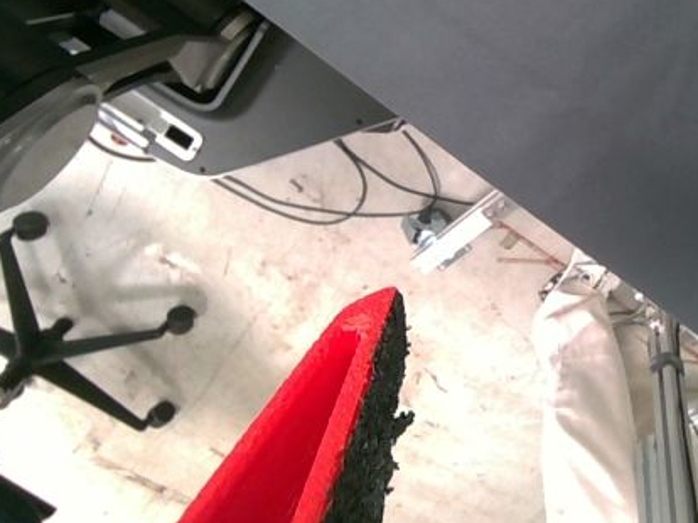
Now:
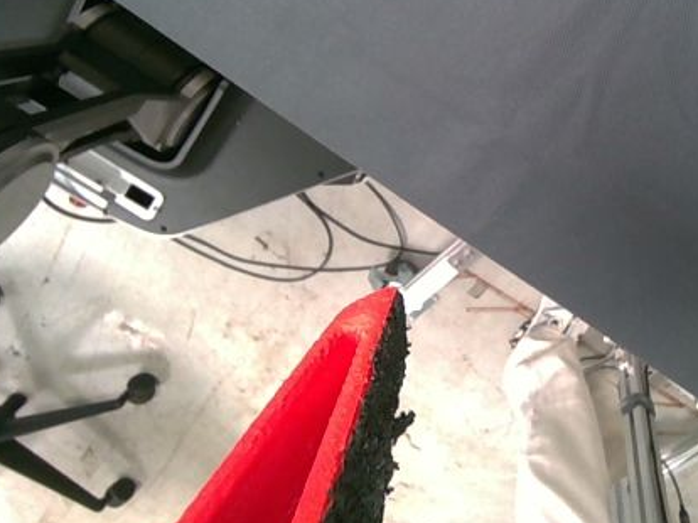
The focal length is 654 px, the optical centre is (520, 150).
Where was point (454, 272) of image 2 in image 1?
[487, 223]
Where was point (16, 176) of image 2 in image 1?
[61, 117]
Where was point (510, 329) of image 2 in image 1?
[539, 282]
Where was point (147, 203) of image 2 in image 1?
[186, 143]
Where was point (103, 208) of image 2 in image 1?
[144, 147]
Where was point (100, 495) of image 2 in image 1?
[142, 416]
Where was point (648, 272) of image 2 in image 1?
out of view
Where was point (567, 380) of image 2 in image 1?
[596, 335]
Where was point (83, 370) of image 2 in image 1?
[125, 299]
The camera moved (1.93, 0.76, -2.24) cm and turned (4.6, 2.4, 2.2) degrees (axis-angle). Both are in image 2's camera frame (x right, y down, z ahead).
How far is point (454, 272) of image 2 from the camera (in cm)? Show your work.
Same point in image 1: (487, 223)
Lens distortion: small
Without the rotation = (487, 223) rotated by (-4.6, -2.4, -2.2) degrees = (463, 279)
Shift in x = 463 - 454 = 9 px, too small to triangulate
Depth: about 122.9 cm
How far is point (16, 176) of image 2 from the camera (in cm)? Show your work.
Same point in image 1: (61, 117)
Lens distortion: too large to triangulate
Depth: about 48.4 cm
